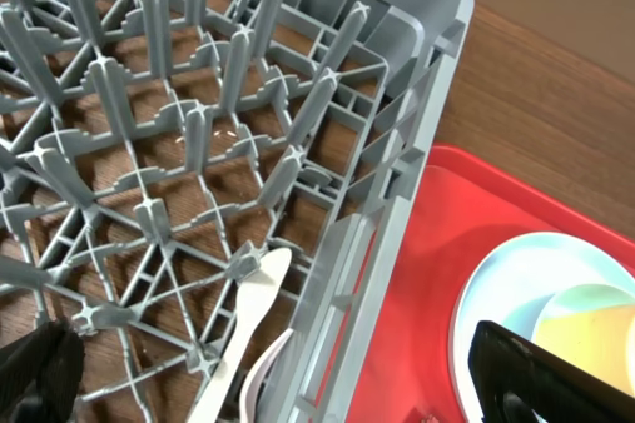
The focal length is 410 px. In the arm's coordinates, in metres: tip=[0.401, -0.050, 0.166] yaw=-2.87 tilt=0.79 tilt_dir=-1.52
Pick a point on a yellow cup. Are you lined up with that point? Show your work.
Yellow cup: at (616, 341)
Spot straight below the gripper: (218, 333)
Error right in the picture: about 0.210 m
Error up in the picture: about -0.002 m
Picture right, in the arm's axes = (cos(yaw), sin(yaw)) = (cos(-2.87), sin(-2.87)) = (-0.963, -0.268)
Picture up, in the arm's axes = (-sin(yaw), cos(yaw)) = (0.268, -0.963)
Move = error right * picture right + error up * picture up = 0.210 * (-0.963, -0.268) + (-0.002) * (0.268, -0.963) = (-0.203, -0.054) m
Target = tip + move = (0.401, -0.050) + (-0.203, -0.054) = (0.198, -0.104) m
Distance to move = sqrt((-0.203)^2 + (-0.054)^2) = 0.210 m
Lined up (within 0.02 m)? 0.210 >= 0.02, so no
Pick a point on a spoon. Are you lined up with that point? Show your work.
Spoon: at (257, 292)
Spot straight below the gripper: (218, 333)
Error right in the picture: about 0.020 m
Error up in the picture: about 0.023 m
Picture right, in the arm's axes = (cos(yaw), sin(yaw)) = (cos(-2.87), sin(-2.87)) = (-0.963, -0.268)
Picture up, in the arm's axes = (-sin(yaw), cos(yaw)) = (0.268, -0.963)
Move = error right * picture right + error up * picture up = 0.020 * (-0.963, -0.268) + 0.023 * (0.268, -0.963) = (-0.013, -0.028) m
Target = tip + move = (0.401, -0.050) + (-0.013, -0.028) = (0.388, -0.078) m
Distance to move = sqrt((-0.013)^2 + (-0.028)^2) = 0.031 m
Lined up (within 0.02 m)? 0.031 >= 0.02, so no
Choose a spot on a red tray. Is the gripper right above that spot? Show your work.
Red tray: at (455, 233)
Spot straight below the gripper: (218, 333)
Error right in the picture: about 0.181 m
Error up in the picture: about 0.075 m
Picture right, in the arm's axes = (cos(yaw), sin(yaw)) = (cos(-2.87), sin(-2.87)) = (-0.963, -0.268)
Picture up, in the arm's axes = (-sin(yaw), cos(yaw)) = (0.268, -0.963)
Move = error right * picture right + error up * picture up = 0.181 * (-0.963, -0.268) + 0.075 * (0.268, -0.963) = (-0.154, -0.121) m
Target = tip + move = (0.401, -0.050) + (-0.154, -0.121) = (0.247, -0.171) m
Distance to move = sqrt((-0.154)^2 + (-0.121)^2) = 0.196 m
Lined up (within 0.02 m)? 0.196 >= 0.02, so no
